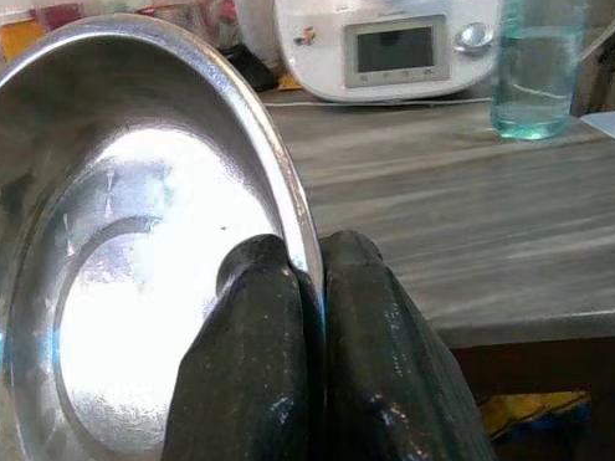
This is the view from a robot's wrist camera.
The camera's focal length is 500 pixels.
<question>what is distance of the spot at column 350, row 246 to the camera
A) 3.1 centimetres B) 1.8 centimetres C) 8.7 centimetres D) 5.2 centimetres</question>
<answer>C) 8.7 centimetres</answer>
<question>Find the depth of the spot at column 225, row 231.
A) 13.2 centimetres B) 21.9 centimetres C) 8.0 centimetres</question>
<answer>A) 13.2 centimetres</answer>
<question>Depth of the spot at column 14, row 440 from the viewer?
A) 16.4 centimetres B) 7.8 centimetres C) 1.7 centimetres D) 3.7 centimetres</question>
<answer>A) 16.4 centimetres</answer>
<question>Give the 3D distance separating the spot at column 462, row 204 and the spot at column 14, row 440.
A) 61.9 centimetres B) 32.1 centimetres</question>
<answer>B) 32.1 centimetres</answer>
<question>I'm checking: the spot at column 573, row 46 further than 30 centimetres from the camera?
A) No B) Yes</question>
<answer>B) Yes</answer>
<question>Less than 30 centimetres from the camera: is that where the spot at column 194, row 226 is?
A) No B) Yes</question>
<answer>B) Yes</answer>
